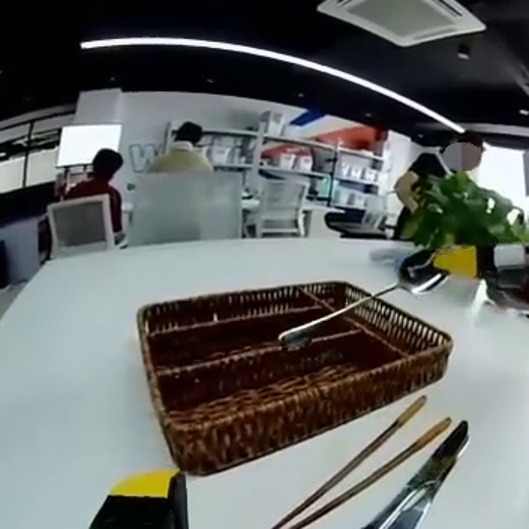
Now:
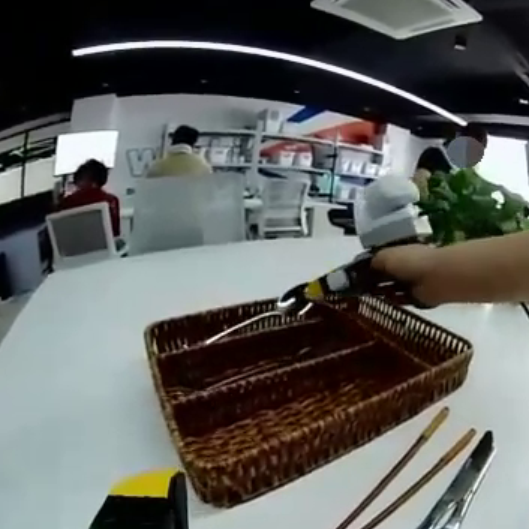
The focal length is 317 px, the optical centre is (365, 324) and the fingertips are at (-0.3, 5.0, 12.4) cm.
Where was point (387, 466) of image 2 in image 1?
[360, 447]
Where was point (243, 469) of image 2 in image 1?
[218, 436]
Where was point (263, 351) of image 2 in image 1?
[248, 336]
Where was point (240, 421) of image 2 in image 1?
[221, 398]
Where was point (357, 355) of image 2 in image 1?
[338, 343]
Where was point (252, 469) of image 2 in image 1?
[227, 438]
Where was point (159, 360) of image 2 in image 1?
[149, 338]
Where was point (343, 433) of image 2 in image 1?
[318, 412]
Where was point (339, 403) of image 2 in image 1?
[317, 385]
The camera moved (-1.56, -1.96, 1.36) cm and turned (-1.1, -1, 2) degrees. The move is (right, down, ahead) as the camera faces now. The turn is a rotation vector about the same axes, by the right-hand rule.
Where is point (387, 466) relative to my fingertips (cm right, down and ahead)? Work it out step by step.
Match in image 1: (360, 447)
Lens distortion: too large to triangulate
Depth by eye ≈ 25.9 cm
Right of the camera ≈ 2.0 cm
Down from the camera ≈ 12.4 cm
From the fingertips = (right, down, depth) − fingertips = (2.0, 12.4, 25.9) − (-0.3, 5.0, 12.4) = (2.3, 7.4, 13.5) cm
Is that point where the fingertips would close? no
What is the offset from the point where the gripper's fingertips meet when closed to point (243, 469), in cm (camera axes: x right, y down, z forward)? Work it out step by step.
Match in image 1: (218, 436)
Lens distortion: too large to triangulate
Depth by eye ≈ 18.8 cm
Right of the camera ≈ -8.3 cm
Down from the camera ≈ 9.9 cm
From the fingertips = (right, down, depth) − fingertips = (-8.3, 9.9, 18.8) − (-0.3, 5.0, 12.4) = (-8.0, 4.9, 6.4) cm
Is that point where the fingertips would close? no
